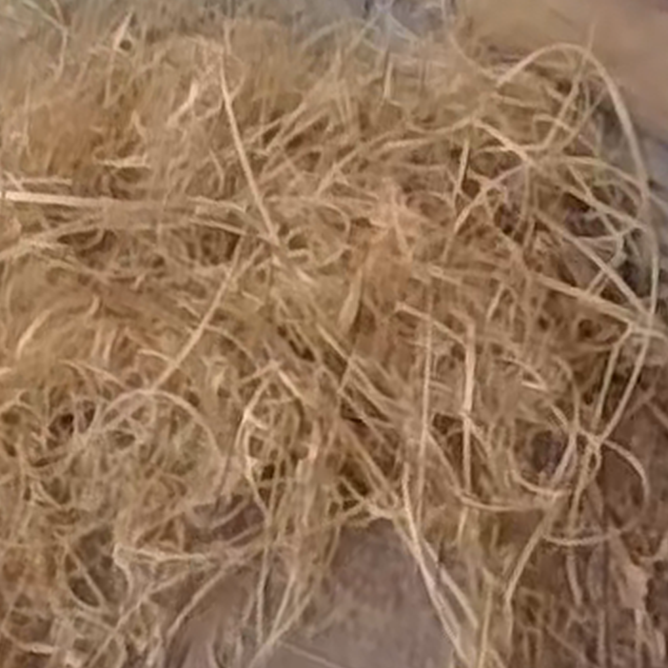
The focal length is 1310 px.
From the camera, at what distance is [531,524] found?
70.1 centimetres

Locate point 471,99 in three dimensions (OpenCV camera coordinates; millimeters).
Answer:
(81, -139, 766)

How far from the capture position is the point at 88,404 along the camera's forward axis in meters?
0.756

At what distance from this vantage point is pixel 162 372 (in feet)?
2.503

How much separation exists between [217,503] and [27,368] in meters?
0.135

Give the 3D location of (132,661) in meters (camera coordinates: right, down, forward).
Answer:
(-0.105, 0.170, 0.693)

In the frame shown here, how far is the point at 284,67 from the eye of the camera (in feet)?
2.852

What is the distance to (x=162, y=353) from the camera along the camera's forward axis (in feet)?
2.575

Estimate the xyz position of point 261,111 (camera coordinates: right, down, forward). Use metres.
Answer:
(-0.049, -0.150, 0.868)

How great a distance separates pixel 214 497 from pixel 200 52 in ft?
1.018

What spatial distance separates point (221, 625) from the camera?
0.717 meters

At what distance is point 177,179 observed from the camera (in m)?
0.832

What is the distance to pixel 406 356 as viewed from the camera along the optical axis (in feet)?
2.343

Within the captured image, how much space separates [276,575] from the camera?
71.7cm

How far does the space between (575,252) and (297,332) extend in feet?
0.568

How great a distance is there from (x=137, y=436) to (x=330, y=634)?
6.14 inches

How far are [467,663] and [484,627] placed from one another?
26 millimetres

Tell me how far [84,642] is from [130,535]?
63 mm
